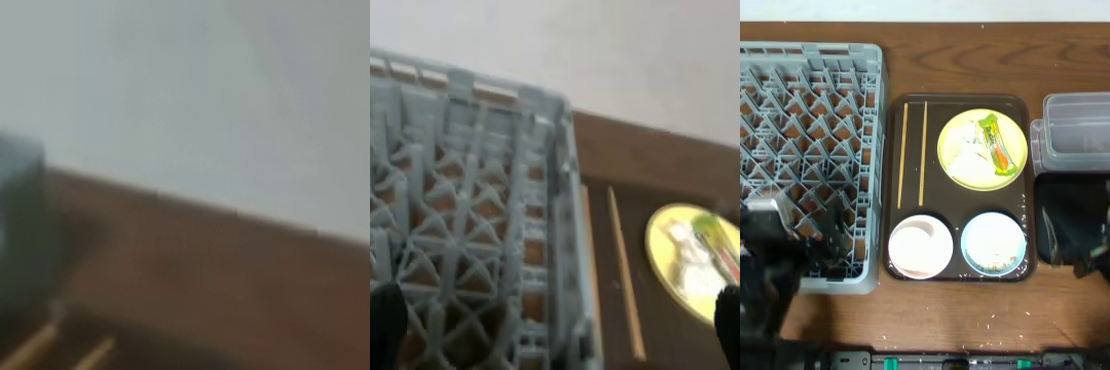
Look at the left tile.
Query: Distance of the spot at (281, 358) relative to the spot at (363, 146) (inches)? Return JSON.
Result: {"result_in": 7.5}
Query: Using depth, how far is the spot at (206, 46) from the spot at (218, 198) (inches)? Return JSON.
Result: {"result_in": 5.2}
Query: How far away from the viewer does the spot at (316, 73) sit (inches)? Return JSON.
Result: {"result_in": 24.6}
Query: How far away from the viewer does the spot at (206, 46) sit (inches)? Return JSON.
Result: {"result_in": 26.0}
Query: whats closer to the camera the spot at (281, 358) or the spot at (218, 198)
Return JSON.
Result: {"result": "spot at (281, 358)"}
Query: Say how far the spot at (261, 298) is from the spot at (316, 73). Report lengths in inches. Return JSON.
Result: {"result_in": 6.9}
